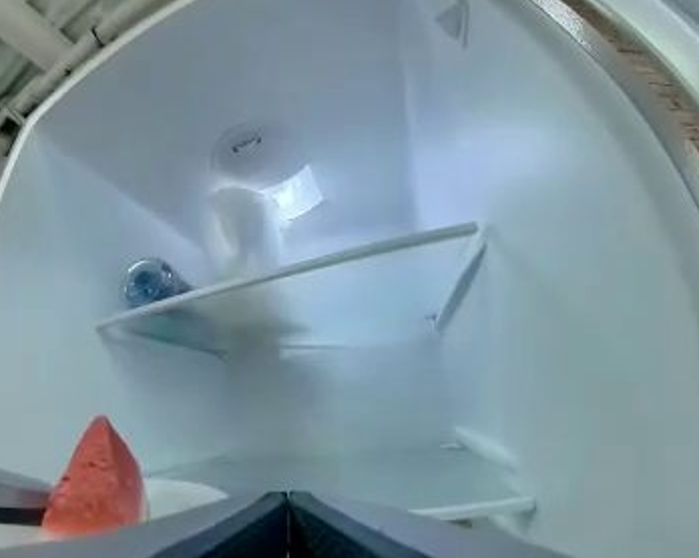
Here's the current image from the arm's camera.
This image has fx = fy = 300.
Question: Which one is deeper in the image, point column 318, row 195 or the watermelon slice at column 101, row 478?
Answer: point column 318, row 195

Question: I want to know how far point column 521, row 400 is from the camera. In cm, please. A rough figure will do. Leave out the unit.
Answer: 20

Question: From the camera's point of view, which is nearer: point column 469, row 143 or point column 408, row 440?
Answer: point column 469, row 143

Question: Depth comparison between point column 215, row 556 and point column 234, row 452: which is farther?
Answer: point column 234, row 452

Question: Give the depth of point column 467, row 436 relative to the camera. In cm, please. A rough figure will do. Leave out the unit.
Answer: 36

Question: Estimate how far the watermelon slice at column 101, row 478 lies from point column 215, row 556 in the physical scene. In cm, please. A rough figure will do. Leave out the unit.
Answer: 10

